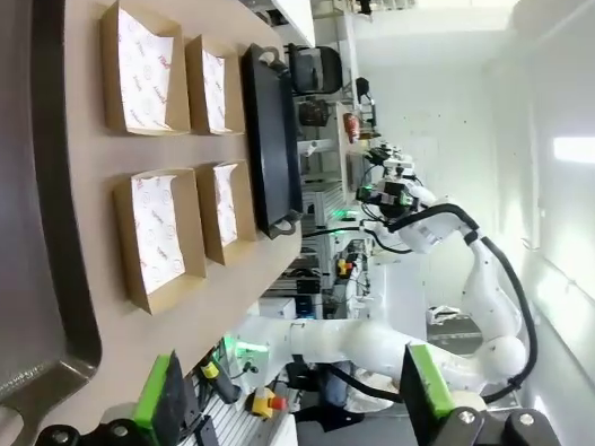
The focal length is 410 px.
Query: How far back from the spot at pixel column 586, row 111 is the spot at pixel column 387, row 15 along the optical axis? Tell me briefly.
Result: Around 1.26 m deeper.
Query: Work out which of the spot at pixel column 372, row 369 and the spot at pixel column 314, row 407 is closer to the camera. Tell me briefly.
Result: The spot at pixel column 372, row 369, I think.
Query: Give me the range from the camera to the spot at pixel column 517, row 197. Tell me briefly.
Result: The spot at pixel column 517, row 197 sits about 4.06 m away.
Query: Would you say the spot at pixel column 447, row 93 lies more than 8 m from where the camera is? Reply YES or NO.
Result: NO
Query: What depth would a depth sensor at the camera report for the spot at pixel column 502, row 49? Tell me briefly.
Result: The spot at pixel column 502, row 49 sits about 3.62 m away.
Query: What's the 3D distance the spot at pixel column 502, row 49 to the spot at pixel column 447, row 93? Tell me briefly.
Result: About 0.79 m.
